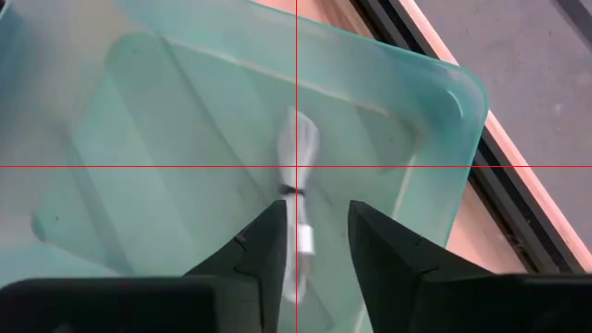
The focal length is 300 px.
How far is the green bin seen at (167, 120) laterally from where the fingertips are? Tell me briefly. Just about 4.1 inches left.
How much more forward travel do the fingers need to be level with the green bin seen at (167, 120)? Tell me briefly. That'd be 4.7 inches.
